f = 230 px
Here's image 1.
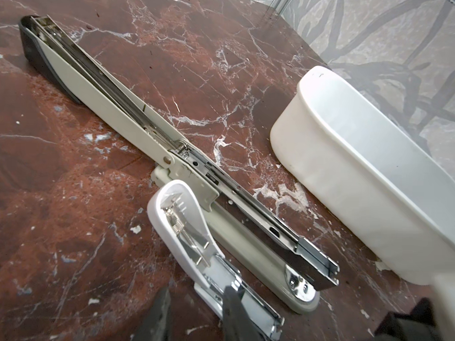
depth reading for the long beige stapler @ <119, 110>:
154mm
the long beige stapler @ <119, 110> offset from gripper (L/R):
left by 51mm
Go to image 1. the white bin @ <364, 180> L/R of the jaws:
right
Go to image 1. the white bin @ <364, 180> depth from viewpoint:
198mm
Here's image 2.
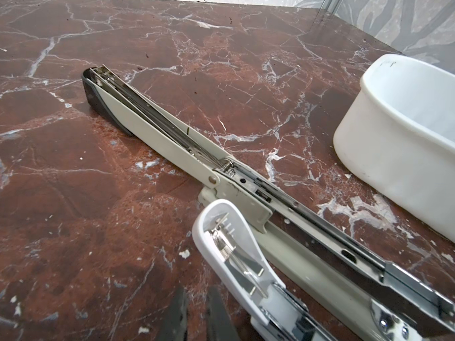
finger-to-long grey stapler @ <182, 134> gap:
106mm
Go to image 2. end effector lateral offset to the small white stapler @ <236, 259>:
right by 22mm
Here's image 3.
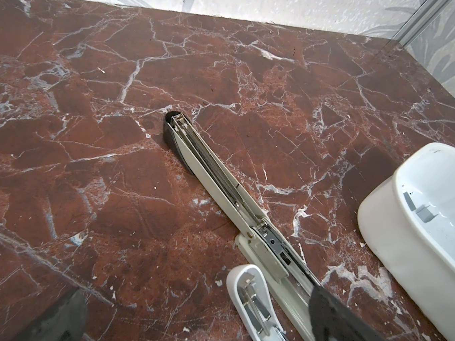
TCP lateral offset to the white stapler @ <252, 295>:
right by 43mm
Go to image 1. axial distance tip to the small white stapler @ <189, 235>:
43mm
